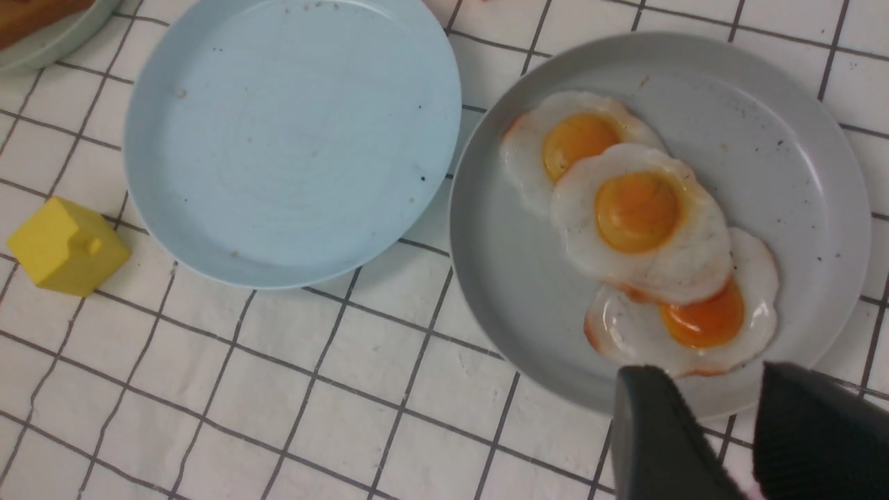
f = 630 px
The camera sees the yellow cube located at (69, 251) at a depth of 12.6 inches.
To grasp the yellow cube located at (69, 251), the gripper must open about 1.9 inches.
